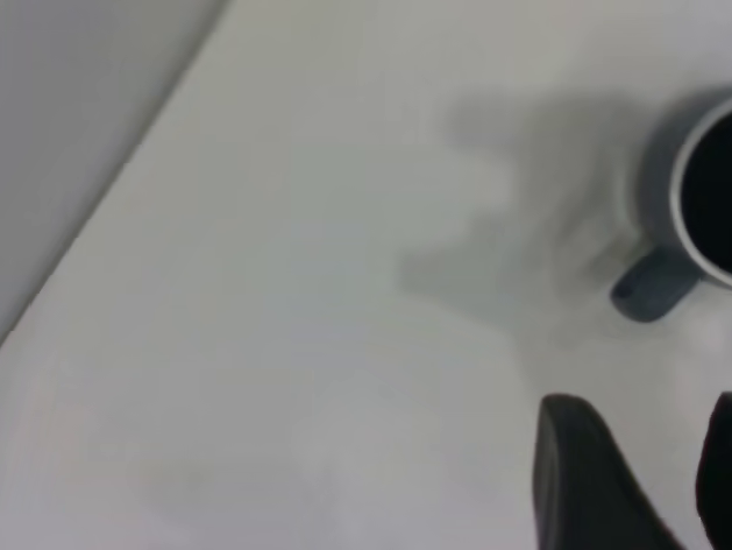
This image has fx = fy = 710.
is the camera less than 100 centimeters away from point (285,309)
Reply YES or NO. YES
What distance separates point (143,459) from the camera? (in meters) 0.491
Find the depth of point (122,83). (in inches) 17.0
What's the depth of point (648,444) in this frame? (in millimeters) 402
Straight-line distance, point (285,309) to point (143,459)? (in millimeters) 151
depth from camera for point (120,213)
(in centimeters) 47.0
